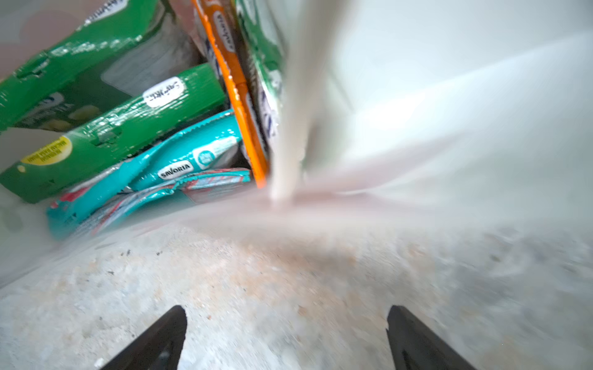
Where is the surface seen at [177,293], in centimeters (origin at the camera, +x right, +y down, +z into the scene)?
(-10.9, 9.0, 21.1)

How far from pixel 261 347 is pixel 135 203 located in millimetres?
184

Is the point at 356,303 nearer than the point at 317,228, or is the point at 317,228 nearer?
the point at 356,303

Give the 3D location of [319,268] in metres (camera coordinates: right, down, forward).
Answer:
(0.030, 0.058, 0.187)

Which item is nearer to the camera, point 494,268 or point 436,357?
point 436,357

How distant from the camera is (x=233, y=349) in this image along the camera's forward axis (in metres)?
0.175

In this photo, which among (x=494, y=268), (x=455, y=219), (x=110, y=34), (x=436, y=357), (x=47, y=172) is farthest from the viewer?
(x=47, y=172)

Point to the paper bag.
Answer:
(465,96)

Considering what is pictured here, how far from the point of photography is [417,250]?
6.82 inches

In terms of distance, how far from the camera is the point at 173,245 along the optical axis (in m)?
0.240

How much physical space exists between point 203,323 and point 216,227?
0.089m

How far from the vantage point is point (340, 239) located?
7.63 inches

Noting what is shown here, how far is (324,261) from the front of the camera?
0.189 m

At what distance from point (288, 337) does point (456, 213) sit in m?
0.172

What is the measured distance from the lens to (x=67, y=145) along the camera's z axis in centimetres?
21.4

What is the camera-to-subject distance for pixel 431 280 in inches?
6.36

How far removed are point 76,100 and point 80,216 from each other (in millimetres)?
122

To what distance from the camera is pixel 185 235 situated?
24.3cm
